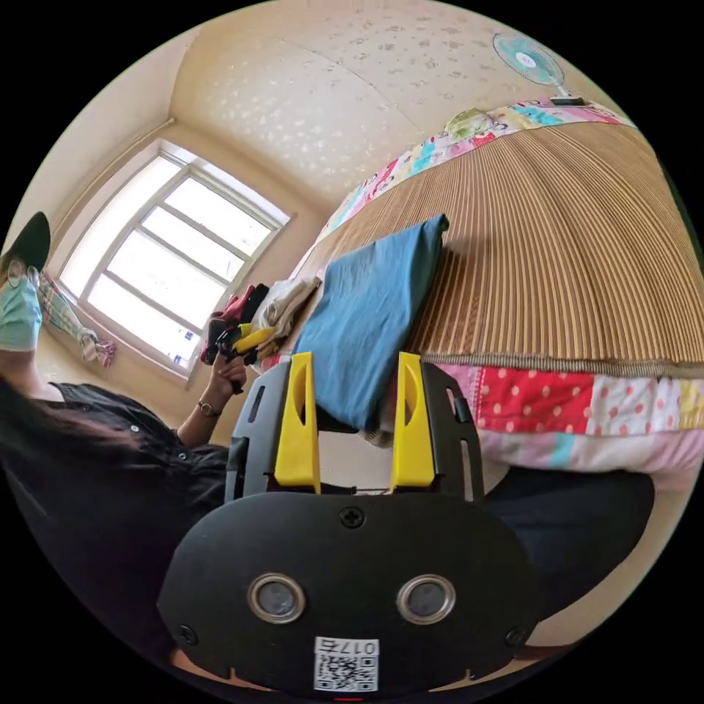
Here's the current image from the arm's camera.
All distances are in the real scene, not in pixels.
Question: how far apart the point at [219, 300] and the point at [191, 233]
Answer: approx. 0.79 meters

Question: Depth check: which is nearer the camera, the point at [469, 246] or the point at [191, 233]?
Answer: the point at [469, 246]

Question: Estimate the camera's range to the point at [200, 309].
Answer: approx. 1.56 meters

Question: Depth estimate for the point at [308, 244], please.
Answer: approx. 1.84 meters

Question: Report the depth value at the point at [371, 215].
Answer: approx. 0.73 meters

